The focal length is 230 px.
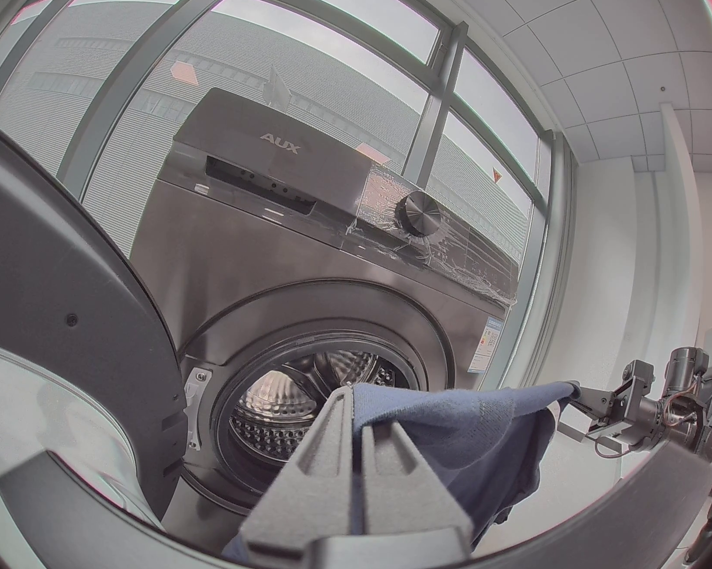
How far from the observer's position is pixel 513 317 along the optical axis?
1.76 metres

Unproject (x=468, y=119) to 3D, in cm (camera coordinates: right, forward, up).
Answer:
(78.1, 121.6, 112.3)

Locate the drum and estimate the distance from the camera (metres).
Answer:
(308, 399), 0.604 metres

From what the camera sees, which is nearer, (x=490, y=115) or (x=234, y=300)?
(x=234, y=300)

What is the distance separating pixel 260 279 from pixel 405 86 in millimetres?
1546

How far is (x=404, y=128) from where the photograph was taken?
113.8 centimetres

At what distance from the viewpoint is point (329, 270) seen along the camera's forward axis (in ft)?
0.83

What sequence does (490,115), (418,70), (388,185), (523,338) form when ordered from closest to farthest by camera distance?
(388,185)
(418,70)
(490,115)
(523,338)

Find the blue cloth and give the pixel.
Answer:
[447, 427]

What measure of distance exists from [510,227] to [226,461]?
218.5 cm

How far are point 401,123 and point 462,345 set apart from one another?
1305 mm

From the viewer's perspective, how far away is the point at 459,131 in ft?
4.07

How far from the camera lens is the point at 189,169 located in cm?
17.8

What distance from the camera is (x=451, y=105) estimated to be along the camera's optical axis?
3.741ft

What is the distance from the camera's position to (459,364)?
37.1cm

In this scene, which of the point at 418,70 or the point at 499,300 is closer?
the point at 499,300

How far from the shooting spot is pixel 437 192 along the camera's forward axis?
1.22 m

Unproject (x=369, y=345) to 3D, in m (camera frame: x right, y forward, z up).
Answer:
(0.018, 0.293, -0.081)

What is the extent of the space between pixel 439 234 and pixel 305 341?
22.8 cm
